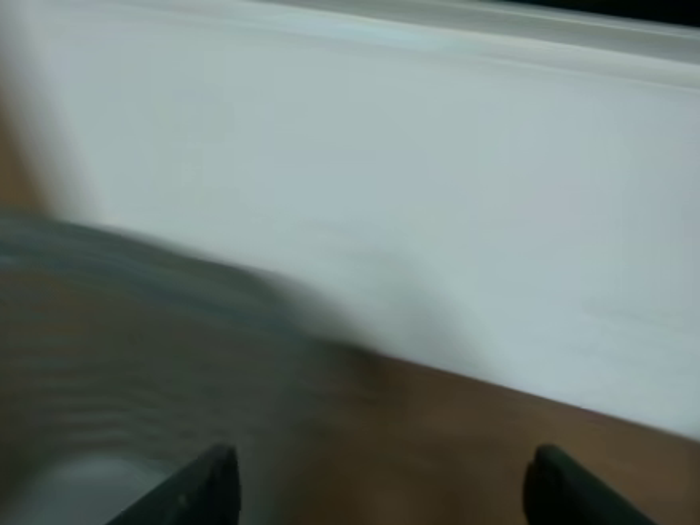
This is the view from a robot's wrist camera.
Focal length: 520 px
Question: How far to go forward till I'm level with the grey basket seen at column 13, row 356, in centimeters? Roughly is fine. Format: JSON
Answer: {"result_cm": 26}

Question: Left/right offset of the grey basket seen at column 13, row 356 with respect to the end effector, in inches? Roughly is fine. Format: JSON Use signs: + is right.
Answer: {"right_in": -11}

